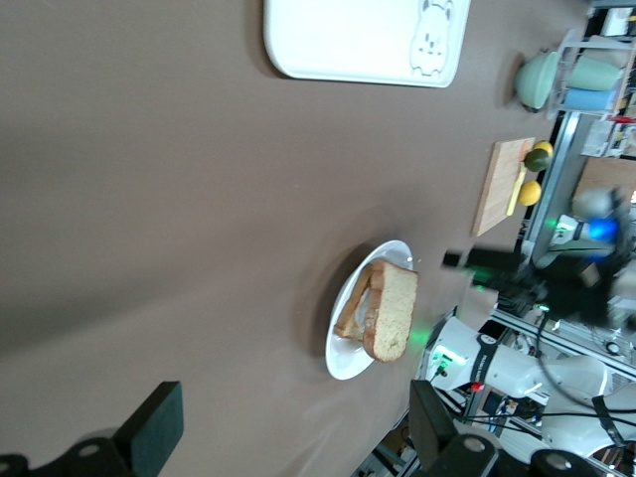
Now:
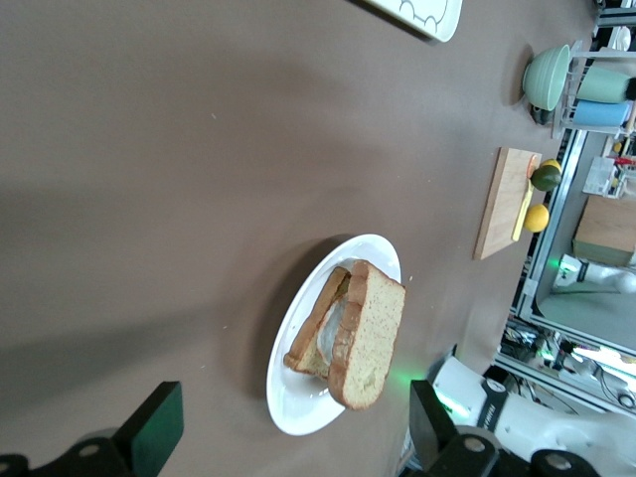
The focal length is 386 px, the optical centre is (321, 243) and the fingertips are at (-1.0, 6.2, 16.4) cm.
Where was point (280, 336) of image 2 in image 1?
[332, 314]
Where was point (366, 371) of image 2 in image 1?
[390, 335]
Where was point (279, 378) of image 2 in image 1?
[332, 342]
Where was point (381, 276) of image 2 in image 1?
[395, 268]
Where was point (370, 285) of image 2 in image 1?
[386, 276]
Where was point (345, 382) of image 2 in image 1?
[374, 343]
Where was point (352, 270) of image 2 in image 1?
[374, 267]
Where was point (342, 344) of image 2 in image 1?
[370, 318]
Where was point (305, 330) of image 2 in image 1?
[346, 309]
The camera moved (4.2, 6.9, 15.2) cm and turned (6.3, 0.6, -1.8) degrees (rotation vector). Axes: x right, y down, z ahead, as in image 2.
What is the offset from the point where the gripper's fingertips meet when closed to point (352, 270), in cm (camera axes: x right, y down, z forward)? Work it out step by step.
Match in image 1: (374, 267)
Lens distortion: small
Corrected for the turn = (374, 267) rotated by (-6.3, -0.6, 1.8) degrees = (369, 312)
Shift in y = 312 - 270 = 42 px
Pixels from centre = 312 - 243 = 69 px
Depth = (focal length * move down - pixels from centre * move ahead) / shift = (386 * 6.9 - 69 * 15.2) / 42 = (2663.4 - 1048.8) / 42 = 1614.6 / 42 = 38.4 cm
Right of the camera = (x - centre x) * depth / focal length = (352 - 321) * 38.4 / 386 = 3.1 cm
Down from the camera = (y - centre y) * depth / focal length = (270 - 243) * 38.4 / 386 = 2.7 cm
From the fingertips = (right, down, depth) - fingertips = (3.1, 2.7, 38.4) - (-1.0, 6.2, 16.4) = (4.1, -3.5, 22.0) cm
Would the fingertips close on that exact spot? no
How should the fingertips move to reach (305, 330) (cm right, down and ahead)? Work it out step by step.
Match in image 1: (346, 309)
Lens distortion: small
Corrected for the turn = (346, 309) rotated by (-6.3, -0.6, 1.8) degrees = (340, 354)
Shift in x = 340 - 305 = 35 px
Pixels from centre = 340 - 321 = 19 px
Depth = (focal length * move right - pixels from centre * move ahead) / shift = (386 * 4.2 - 19 * 15.2) / 35 = (1621.2 - 288.8) / 35 = 1332.4 / 35 = 38.1 cm
Right of the camera = (x - centre x) * depth / focal length = (305 - 321) * 38.1 / 386 = -1.6 cm
Down from the camera = (y - centre y) * depth / focal length = (330 - 243) * 38.1 / 386 = 8.6 cm
From the fingertips = (right, down, depth) - fingertips = (-1.6, 8.6, 38.1) - (-1.0, 6.2, 16.4) = (-0.6, 2.4, 21.7) cm
Would the fingertips close on that exact spot? no
